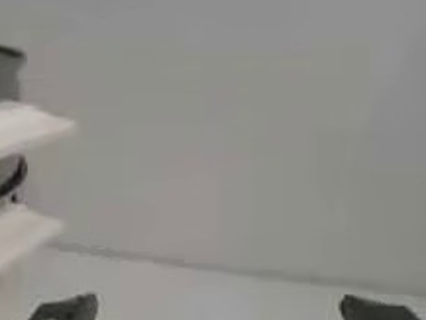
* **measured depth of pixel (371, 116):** 619 millimeters
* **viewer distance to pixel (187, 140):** 645 millimeters
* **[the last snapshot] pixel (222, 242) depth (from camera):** 658 millimeters
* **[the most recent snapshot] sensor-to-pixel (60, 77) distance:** 649 millimeters
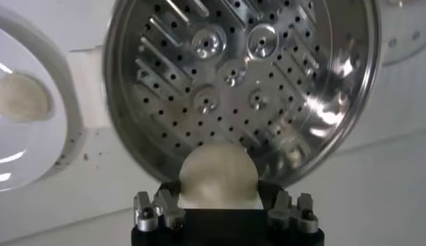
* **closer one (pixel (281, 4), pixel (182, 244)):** pixel (182, 244)
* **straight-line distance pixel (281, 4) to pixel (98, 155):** 419 millimeters
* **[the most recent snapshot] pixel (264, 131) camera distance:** 362 millimeters
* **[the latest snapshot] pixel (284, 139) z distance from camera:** 367 millimeters
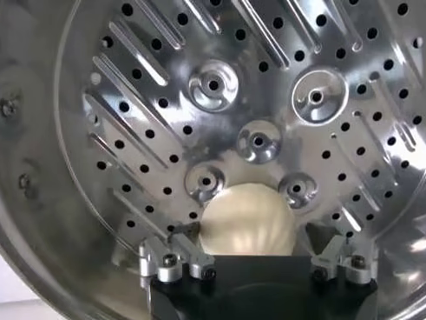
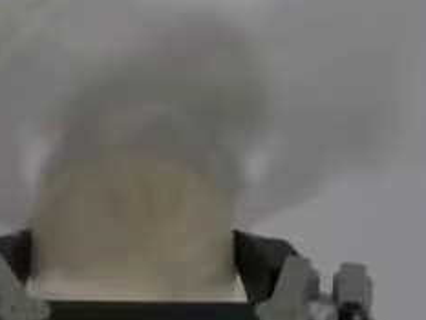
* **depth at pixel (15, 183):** 222 millimeters
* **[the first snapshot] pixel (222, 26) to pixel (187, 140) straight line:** 116 millimeters
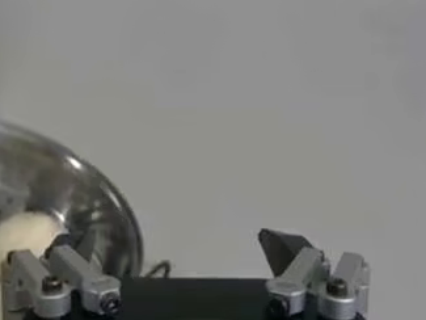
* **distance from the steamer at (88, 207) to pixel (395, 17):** 333 millimeters
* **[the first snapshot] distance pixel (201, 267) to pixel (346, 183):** 169 millimeters
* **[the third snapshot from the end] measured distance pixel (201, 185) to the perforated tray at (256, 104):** 75 millimeters
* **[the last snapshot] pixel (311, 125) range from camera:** 473 millimeters
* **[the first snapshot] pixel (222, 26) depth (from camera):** 621 millimeters
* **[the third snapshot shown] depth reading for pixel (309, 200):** 225 millimeters
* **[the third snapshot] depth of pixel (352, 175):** 215 millimeters
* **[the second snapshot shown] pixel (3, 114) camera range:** 403 millimeters
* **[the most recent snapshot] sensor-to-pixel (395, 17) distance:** 414 millimeters
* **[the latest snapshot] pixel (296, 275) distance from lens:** 167 millimeters
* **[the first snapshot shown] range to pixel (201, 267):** 665 millimeters
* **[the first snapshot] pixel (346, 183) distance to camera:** 633 millimeters
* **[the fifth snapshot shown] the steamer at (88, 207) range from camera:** 397 millimeters
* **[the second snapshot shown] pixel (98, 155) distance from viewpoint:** 484 millimeters
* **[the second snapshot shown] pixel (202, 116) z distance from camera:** 338 millimeters
